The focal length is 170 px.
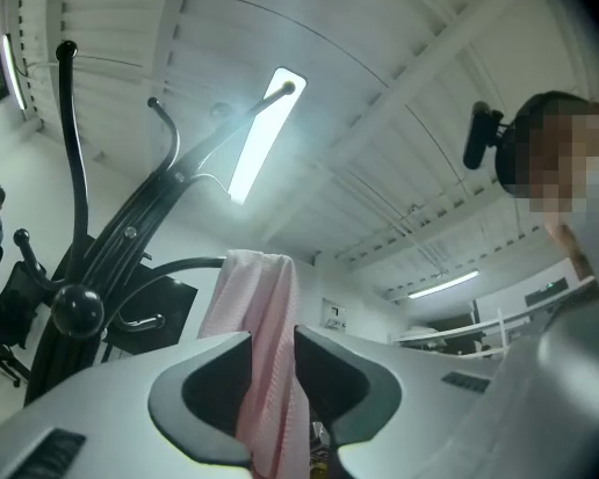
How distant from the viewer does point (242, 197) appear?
58.49 inches

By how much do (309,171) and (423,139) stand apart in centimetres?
106.7

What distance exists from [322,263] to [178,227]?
6.786ft

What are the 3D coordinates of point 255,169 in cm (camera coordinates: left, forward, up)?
(31.8, 124.5, 53.0)

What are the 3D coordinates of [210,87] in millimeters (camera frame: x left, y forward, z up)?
(678, 1062, 1269)

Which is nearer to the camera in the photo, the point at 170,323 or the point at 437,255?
the point at 170,323

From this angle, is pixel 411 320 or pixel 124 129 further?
pixel 411 320

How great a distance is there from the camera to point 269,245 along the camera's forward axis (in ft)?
8.163

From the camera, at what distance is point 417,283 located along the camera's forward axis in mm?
3245

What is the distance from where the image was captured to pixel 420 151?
4.413 ft

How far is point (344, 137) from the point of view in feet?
4.391

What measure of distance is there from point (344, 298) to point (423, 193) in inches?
70.40

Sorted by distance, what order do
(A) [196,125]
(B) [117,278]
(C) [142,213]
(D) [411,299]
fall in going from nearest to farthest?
1. (B) [117,278]
2. (C) [142,213]
3. (A) [196,125]
4. (D) [411,299]

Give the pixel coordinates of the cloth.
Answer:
(261, 356)

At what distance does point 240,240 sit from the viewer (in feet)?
7.375

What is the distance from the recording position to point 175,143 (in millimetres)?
192

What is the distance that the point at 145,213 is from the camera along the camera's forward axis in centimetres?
14.3

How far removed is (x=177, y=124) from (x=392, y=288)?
4.488 metres
